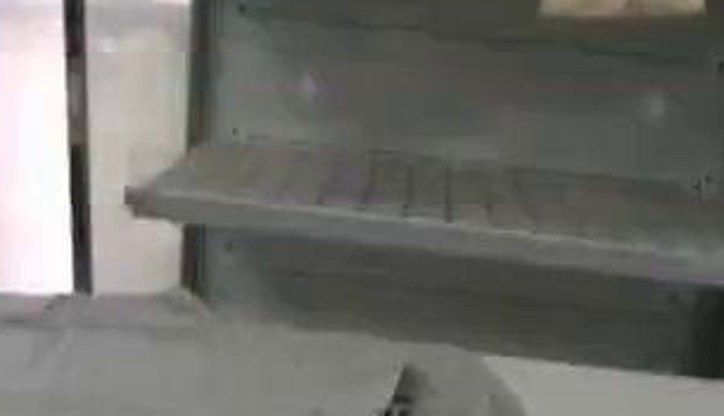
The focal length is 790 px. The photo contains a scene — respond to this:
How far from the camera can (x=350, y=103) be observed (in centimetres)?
136.1

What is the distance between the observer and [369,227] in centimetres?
99.6

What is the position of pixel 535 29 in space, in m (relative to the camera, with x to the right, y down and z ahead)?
(0.281, -0.283, 1.307)

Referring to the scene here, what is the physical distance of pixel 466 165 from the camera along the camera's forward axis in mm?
1333

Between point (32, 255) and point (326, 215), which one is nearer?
point (326, 215)

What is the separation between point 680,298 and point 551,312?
22.1 centimetres

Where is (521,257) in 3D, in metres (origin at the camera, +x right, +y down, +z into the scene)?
(0.200, 0.064, 0.982)

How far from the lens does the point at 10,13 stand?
161.9 cm

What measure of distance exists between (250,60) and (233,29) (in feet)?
0.180

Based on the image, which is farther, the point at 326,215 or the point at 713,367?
the point at 713,367

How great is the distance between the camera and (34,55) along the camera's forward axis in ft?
5.343

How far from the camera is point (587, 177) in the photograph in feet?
4.369

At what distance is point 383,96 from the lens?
135.4 centimetres

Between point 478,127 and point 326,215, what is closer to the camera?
point 326,215

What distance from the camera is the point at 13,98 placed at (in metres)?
1.654

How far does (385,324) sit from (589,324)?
364mm

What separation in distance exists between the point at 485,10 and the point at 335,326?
595mm

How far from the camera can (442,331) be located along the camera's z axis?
140.5 centimetres

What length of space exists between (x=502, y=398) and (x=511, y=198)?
0.757 metres

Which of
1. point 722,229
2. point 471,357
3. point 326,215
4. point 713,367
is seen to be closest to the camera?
point 471,357

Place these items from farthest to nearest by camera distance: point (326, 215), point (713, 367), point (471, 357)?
point (713, 367), point (326, 215), point (471, 357)

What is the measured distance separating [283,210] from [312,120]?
39.9 centimetres

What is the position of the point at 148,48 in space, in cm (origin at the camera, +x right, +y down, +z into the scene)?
(-35.9, -26.2, 138.7)
